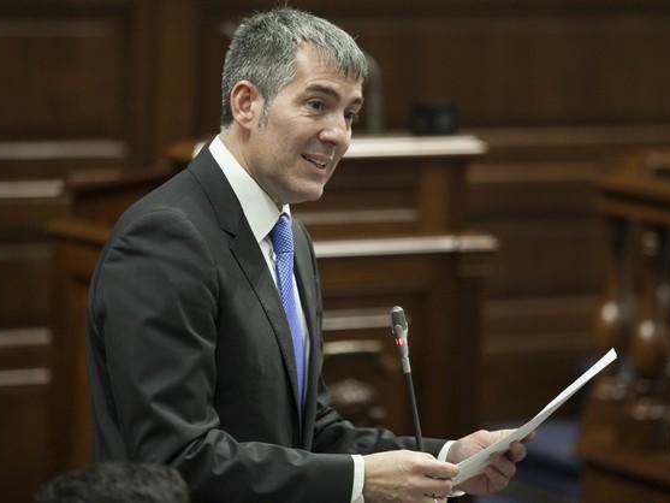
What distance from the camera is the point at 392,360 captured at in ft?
31.4

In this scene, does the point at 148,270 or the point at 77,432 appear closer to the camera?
the point at 148,270

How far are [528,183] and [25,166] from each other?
2879 millimetres

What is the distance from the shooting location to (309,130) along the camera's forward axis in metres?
5.29

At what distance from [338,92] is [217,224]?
0.31 meters

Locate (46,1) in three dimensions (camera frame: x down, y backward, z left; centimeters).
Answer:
(-97, -1198, 112)

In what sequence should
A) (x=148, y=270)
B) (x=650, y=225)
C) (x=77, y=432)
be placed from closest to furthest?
1. (x=148, y=270)
2. (x=77, y=432)
3. (x=650, y=225)

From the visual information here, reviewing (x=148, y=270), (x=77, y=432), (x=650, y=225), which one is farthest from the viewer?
(x=650, y=225)

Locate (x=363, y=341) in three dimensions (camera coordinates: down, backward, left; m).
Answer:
(0.27, -9.47, -0.09)

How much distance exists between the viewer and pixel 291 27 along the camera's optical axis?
530 cm

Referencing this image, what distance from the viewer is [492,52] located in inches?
548

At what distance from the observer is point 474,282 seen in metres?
9.78

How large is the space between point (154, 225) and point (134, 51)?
24.3 ft

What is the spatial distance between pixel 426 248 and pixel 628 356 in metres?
1.78

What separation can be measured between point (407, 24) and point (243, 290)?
27.5 ft

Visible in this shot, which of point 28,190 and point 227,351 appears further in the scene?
point 28,190

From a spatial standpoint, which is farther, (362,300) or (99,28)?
(99,28)

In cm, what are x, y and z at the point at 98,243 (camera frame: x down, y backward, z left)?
(-2, -861, 66)

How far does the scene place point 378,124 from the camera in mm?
10586

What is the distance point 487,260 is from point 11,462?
3.08m

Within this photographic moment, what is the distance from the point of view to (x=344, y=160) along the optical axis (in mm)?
9422

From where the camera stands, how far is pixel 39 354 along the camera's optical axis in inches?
480

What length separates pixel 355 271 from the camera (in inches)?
373
